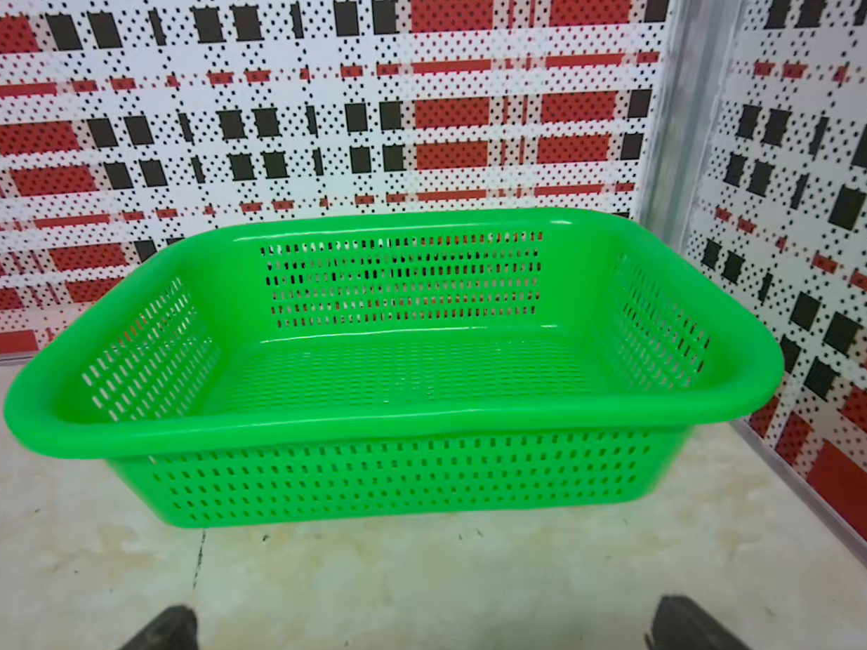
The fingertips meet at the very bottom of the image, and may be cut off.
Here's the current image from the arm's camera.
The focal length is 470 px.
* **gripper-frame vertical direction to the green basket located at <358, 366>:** down
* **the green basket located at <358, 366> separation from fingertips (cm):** 32.9
